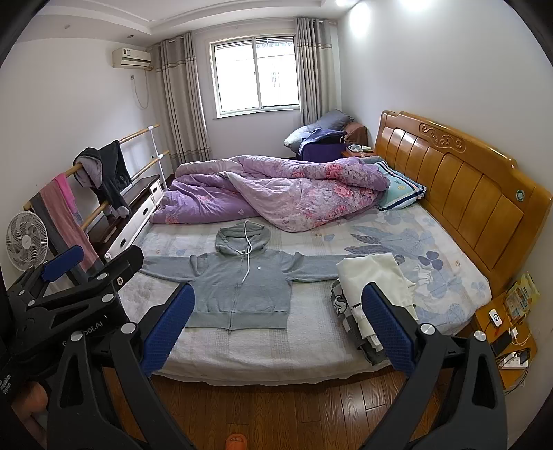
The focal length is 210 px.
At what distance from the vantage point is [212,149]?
338.1 centimetres

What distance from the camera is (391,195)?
1.286 metres

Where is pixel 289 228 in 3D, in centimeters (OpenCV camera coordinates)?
(8.5, 1.3, 119.1)

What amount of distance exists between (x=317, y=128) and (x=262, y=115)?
1044 mm

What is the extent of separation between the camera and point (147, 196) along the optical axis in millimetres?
2235

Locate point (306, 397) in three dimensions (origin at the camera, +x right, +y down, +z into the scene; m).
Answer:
(0.166, 0.874, 0.821)

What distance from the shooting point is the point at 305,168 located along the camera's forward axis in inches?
55.84

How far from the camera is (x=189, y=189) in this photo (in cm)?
152.1

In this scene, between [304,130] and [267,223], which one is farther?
[304,130]

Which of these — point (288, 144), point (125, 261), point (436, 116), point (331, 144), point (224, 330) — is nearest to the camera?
point (125, 261)

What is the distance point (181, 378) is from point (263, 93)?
3719 millimetres

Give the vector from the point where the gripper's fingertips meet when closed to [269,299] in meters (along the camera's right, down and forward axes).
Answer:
(-0.021, 0.256, 0.695)

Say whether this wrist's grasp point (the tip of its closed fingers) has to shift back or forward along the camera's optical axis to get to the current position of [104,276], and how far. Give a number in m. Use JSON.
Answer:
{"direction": "back", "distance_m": 0.037}

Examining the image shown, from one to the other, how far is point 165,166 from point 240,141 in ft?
4.460

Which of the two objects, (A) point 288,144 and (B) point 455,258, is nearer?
(B) point 455,258

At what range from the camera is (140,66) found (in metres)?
2.056

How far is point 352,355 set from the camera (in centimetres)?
60.6

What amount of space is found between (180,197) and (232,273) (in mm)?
802

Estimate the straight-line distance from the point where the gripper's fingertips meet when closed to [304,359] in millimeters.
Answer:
649

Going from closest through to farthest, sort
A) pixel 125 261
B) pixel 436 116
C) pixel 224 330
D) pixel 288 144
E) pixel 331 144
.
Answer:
1. pixel 125 261
2. pixel 224 330
3. pixel 436 116
4. pixel 331 144
5. pixel 288 144

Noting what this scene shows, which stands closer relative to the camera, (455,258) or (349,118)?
(455,258)

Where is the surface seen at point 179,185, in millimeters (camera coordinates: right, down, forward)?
(-762, -326, 1577)

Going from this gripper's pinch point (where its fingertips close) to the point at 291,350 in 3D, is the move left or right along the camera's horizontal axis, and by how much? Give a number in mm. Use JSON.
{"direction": "right", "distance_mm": 57}

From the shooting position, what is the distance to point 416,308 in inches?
26.73

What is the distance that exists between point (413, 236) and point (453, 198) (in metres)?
0.371

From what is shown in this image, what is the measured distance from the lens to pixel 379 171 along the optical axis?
48.19 inches

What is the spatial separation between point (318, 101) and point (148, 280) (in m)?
3.370
